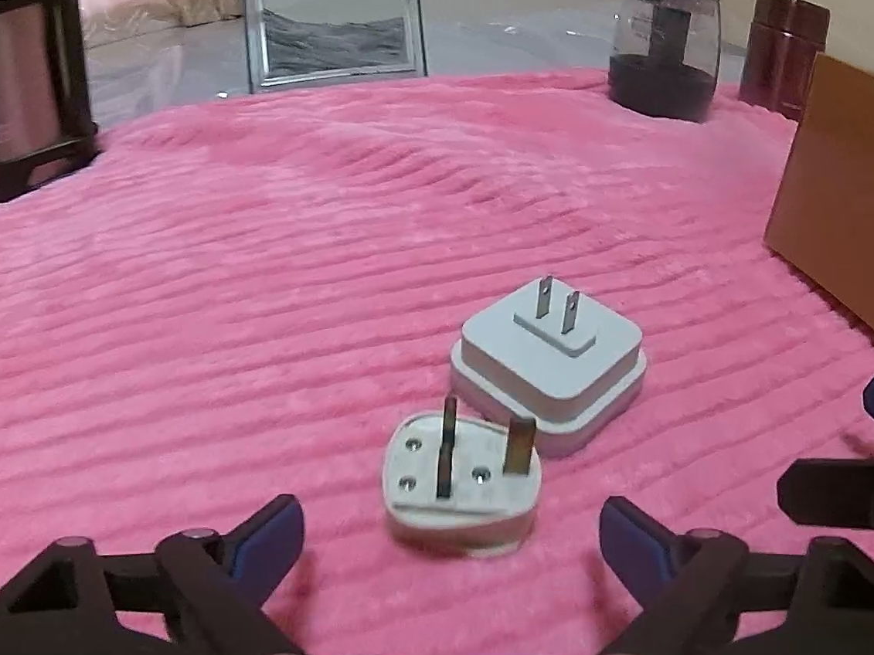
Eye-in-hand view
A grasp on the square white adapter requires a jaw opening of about 0.07 metres.
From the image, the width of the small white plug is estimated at 0.05 metres.
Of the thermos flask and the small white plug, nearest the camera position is the small white plug.
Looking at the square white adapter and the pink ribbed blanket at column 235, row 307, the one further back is the pink ribbed blanket.
